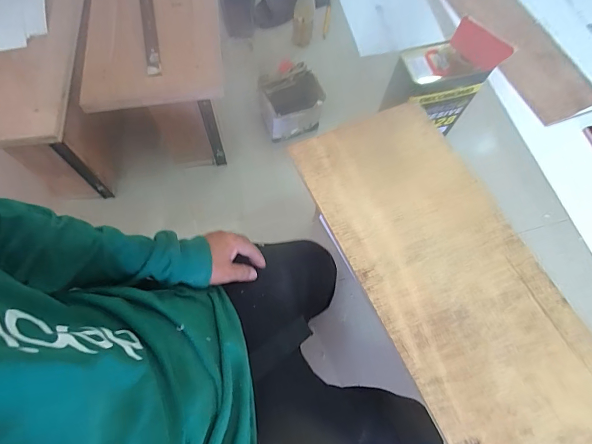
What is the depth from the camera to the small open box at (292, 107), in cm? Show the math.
Opposite edges: (278, 73), (300, 135)
Physical size parallel to the image plane ≈ 16.0 cm
Size in pixels = √((300 - 278)² + (135 - 73)²) = 66 px
Focal length ≈ 370 px
Distance = focal length × physical size / size in pixels = 370 × 16.0 / 66 = 89.7 cm
